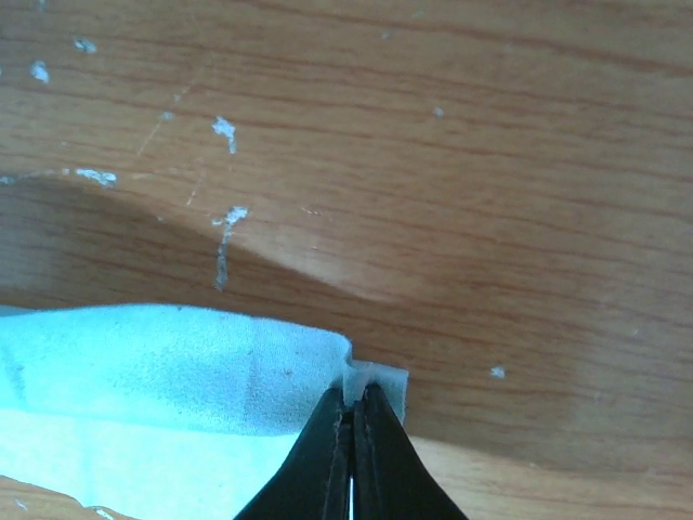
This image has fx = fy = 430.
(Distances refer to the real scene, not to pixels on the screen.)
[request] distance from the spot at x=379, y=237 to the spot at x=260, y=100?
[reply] 4 cm
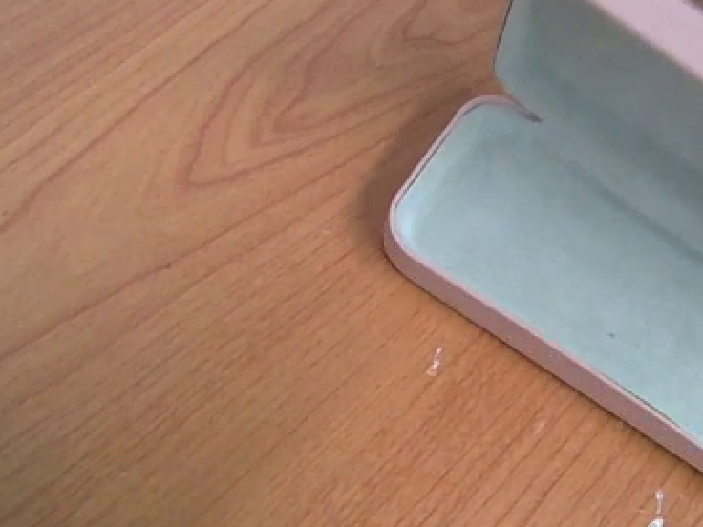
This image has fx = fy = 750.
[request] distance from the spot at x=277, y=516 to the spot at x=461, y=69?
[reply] 17 cm
